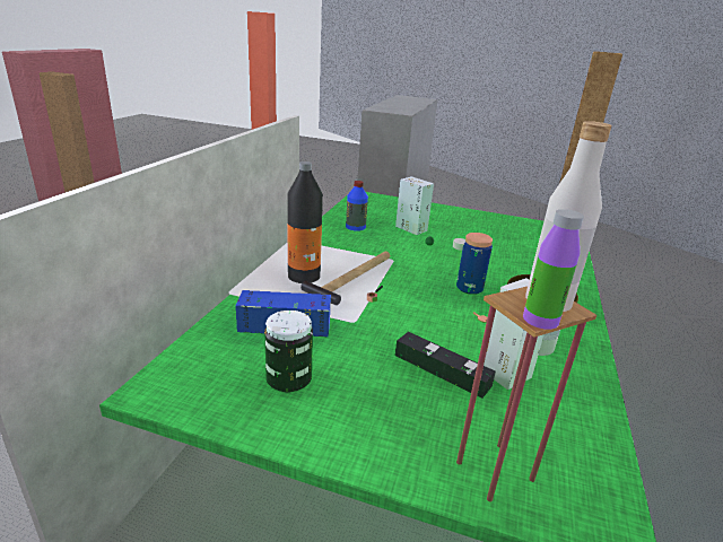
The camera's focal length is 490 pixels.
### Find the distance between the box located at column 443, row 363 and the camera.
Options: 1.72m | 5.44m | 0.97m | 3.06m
0.97m

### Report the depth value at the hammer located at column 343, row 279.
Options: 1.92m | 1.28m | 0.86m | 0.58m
1.28m

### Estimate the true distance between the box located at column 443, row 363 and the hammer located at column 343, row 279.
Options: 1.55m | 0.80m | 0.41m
0.41m

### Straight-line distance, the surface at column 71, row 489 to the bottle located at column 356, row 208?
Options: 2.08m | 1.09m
1.09m

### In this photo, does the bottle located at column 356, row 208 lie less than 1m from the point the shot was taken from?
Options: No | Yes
No

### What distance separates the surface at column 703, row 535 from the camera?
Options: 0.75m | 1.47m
1.47m

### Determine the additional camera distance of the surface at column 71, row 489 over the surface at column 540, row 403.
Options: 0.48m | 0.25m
0.25m

